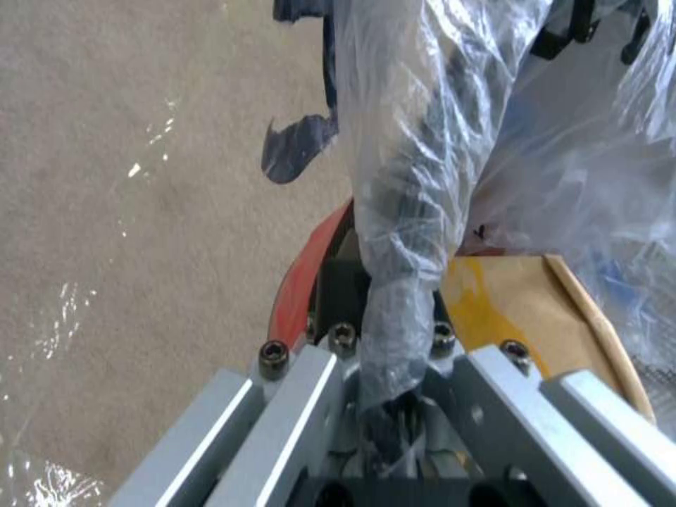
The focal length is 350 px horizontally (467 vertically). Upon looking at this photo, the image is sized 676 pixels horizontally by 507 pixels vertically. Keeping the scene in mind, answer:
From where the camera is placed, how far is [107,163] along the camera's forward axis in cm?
47.3

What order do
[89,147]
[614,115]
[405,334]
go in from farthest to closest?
[89,147], [614,115], [405,334]

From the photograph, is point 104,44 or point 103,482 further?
point 104,44

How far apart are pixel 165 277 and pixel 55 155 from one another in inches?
7.16

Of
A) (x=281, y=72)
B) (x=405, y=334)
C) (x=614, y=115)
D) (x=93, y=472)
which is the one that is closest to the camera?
(x=405, y=334)

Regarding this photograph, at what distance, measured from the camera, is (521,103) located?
0.160 m

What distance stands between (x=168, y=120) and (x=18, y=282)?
255mm

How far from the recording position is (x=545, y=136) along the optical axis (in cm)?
16.6

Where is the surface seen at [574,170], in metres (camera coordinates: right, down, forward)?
(0.120, -0.031, 0.173)

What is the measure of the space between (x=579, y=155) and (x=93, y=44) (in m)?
0.634

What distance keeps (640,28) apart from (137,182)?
534mm

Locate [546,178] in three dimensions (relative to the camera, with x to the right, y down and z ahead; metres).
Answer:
(0.108, -0.029, 0.177)

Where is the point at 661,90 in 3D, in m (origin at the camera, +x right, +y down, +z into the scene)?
(0.143, -0.054, 0.151)

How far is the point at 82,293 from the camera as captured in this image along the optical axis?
1.353 feet

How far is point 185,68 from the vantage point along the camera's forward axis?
581 mm

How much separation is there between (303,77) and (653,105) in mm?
638

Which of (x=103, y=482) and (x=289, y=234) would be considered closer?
(x=103, y=482)

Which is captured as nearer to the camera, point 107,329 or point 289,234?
point 107,329

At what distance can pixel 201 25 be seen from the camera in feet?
2.050

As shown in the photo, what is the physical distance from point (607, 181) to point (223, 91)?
57.9cm

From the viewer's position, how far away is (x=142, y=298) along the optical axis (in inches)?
17.41

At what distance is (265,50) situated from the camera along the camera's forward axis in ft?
2.246

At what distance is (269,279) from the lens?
536mm
